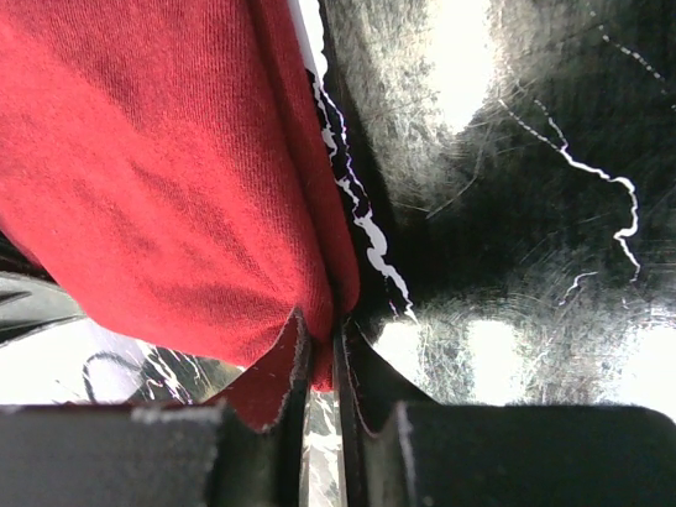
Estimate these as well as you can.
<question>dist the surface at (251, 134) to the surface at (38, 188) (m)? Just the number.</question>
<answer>0.122</answer>
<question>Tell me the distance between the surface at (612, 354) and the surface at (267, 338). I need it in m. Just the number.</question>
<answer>0.099</answer>
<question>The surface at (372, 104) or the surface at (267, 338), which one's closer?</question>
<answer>surface at (372, 104)</answer>
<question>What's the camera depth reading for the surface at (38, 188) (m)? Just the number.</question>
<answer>0.184</answer>
